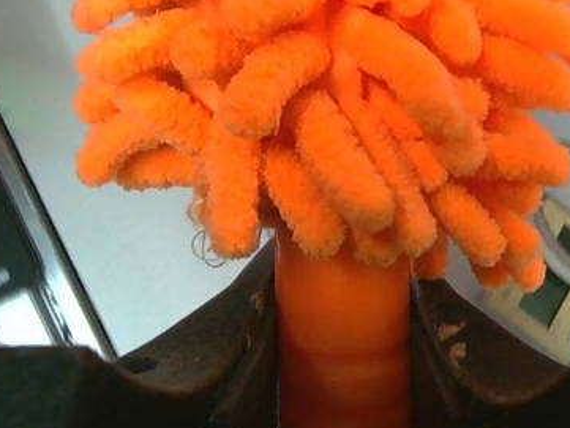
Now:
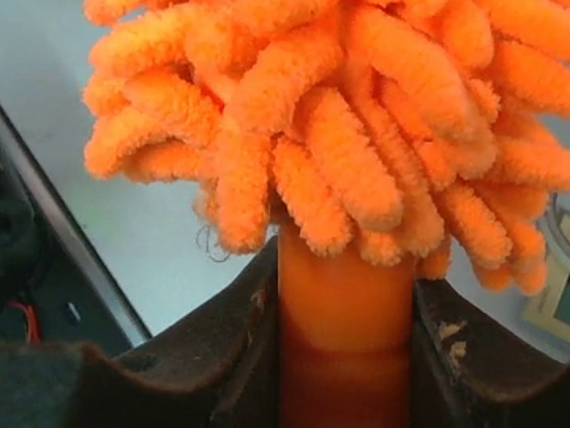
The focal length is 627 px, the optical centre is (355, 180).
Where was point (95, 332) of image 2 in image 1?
[1, 240]
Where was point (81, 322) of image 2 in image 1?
out of view
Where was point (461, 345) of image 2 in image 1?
on the gripper
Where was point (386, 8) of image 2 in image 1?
moved
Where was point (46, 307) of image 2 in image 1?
out of view
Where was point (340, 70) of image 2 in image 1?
moved
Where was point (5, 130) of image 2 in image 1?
out of view
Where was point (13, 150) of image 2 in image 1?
out of view
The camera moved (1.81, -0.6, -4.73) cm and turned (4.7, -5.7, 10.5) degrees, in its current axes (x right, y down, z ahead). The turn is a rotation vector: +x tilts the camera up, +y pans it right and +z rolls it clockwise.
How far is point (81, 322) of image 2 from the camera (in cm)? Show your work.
In image 1: out of view, so can't triangulate
Estimated depth ≈ 36.1 cm
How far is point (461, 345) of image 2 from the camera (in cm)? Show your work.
In image 1: it moves with the camera, so can't triangulate
Estimated depth ≈ 8.5 cm
